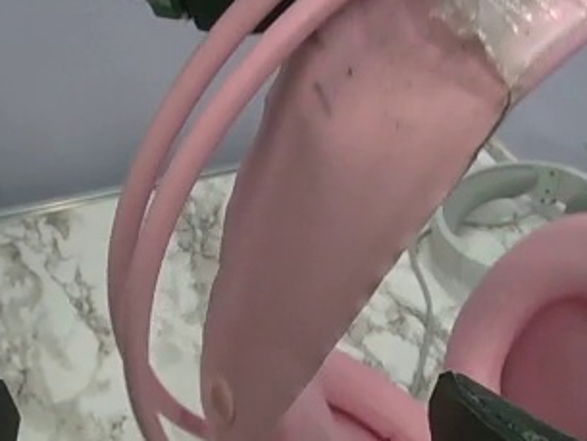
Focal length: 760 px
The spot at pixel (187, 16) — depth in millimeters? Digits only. 171
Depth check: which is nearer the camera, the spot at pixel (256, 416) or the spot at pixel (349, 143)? spot at pixel (349, 143)
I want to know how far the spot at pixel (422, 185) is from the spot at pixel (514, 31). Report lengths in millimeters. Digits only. 25
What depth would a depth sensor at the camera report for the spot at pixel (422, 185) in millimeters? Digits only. 118
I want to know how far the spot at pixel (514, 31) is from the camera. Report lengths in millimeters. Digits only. 113
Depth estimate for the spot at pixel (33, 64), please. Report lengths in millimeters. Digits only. 680
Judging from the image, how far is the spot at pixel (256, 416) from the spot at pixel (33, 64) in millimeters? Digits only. 606
